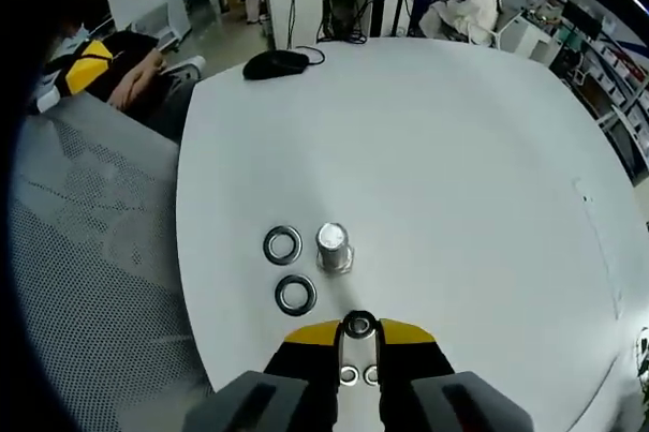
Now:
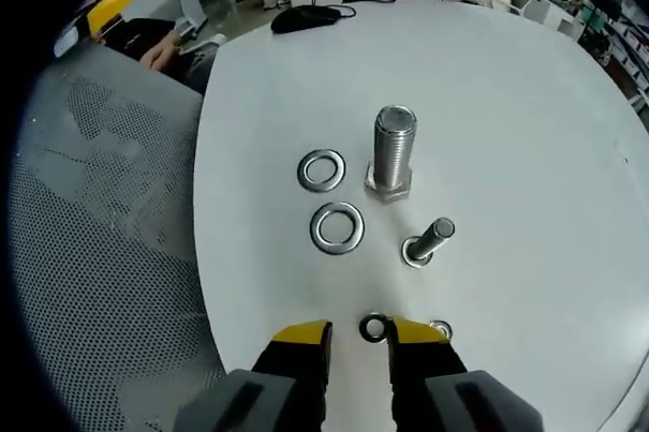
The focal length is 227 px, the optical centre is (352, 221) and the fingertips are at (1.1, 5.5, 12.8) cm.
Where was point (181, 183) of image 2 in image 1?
[162, 225]
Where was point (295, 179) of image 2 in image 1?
[262, 251]
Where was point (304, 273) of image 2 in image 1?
[272, 327]
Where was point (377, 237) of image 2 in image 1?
[326, 304]
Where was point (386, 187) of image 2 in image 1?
[332, 266]
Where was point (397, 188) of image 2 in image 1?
[341, 267]
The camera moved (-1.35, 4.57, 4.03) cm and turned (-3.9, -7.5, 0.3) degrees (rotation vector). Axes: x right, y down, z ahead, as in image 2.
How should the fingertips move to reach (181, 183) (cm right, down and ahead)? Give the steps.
Same point in image 1: (162, 225)
Lens distortion: too large to triangulate
Estimated depth ≈ 19.1 cm
Right of the camera ≈ -18.4 cm
Down from the camera ≈ -4.1 cm
From the fingertips = (right, down, depth) − fingertips = (-18.4, -4.1, 19.1) − (1.1, 5.5, 12.8) = (-19.5, -9.6, 6.3) cm
Would closing now pinch that exact spot? no
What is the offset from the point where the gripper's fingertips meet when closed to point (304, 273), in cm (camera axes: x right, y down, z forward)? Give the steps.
Same point in image 1: (272, 327)
Lens distortion: too large to triangulate
Estimated depth ≈ 14.2 cm
Right of the camera ≈ -3.1 cm
Down from the camera ≈ 3.4 cm
From the fingertips = (right, down, depth) − fingertips = (-3.1, 3.4, 14.2) − (1.1, 5.5, 12.8) = (-4.2, -2.1, 1.4) cm
Would closing now pinch that exact spot? no
